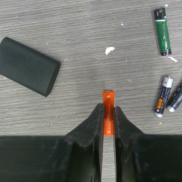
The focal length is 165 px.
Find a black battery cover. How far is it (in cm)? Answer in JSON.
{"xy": [26, 72], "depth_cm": 16.8}
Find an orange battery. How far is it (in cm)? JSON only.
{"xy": [108, 98], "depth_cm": 14.0}
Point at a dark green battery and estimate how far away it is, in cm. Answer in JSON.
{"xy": [163, 32], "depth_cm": 15.0}
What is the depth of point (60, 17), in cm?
16.0
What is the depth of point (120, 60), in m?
0.167
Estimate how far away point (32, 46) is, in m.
0.167
